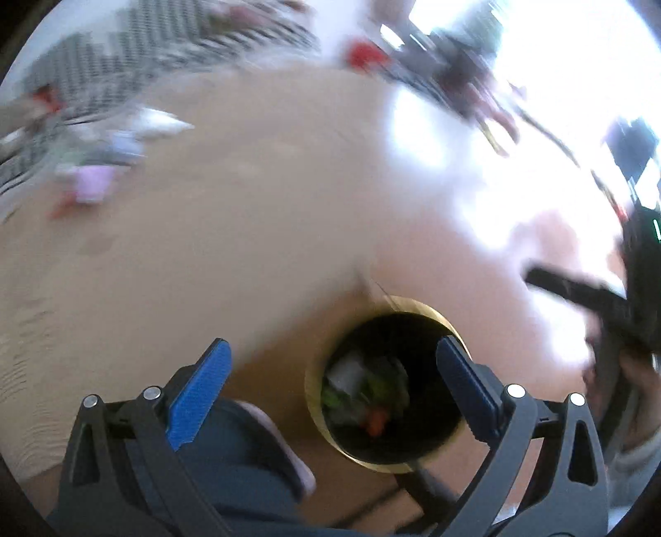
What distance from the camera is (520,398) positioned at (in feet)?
0.181

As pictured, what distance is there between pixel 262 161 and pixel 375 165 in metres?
0.202

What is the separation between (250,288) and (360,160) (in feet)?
0.979

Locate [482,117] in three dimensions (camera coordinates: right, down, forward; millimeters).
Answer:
(977, -975, 1220)

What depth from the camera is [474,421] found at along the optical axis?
0.217ft

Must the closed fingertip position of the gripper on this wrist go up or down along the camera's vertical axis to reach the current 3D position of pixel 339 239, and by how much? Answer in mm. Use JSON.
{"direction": "up", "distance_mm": 74}

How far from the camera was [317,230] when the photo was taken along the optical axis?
35.8 cm

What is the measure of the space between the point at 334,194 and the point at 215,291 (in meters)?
0.229

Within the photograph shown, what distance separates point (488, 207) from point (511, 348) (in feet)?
0.981

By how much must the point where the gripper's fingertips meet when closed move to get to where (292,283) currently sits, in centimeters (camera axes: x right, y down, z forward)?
(-4.9, -1.6, 18.9)

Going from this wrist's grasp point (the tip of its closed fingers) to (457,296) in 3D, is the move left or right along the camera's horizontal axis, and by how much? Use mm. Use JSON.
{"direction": "right", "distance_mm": 194}

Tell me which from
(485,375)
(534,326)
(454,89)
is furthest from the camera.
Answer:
(454,89)

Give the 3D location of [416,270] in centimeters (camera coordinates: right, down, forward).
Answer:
(12.3, 0.4, 35.7)

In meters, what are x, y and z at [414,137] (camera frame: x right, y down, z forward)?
(0.187, -0.296, 0.503)

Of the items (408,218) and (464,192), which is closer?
(408,218)

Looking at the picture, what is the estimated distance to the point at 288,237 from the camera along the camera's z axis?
349 millimetres

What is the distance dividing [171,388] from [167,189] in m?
0.423

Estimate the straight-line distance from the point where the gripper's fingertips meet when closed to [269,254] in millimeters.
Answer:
227

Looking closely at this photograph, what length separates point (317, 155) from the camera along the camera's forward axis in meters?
0.426

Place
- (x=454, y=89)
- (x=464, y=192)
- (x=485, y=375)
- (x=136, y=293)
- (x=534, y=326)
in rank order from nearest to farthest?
(x=485, y=375) → (x=136, y=293) → (x=534, y=326) → (x=464, y=192) → (x=454, y=89)

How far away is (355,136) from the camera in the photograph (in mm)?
469

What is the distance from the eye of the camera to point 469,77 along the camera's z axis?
1167mm

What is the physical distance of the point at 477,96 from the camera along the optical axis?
1.172m

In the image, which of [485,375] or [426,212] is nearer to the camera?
[485,375]

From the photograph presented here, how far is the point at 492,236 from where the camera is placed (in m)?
0.431

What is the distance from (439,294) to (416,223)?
0.121m
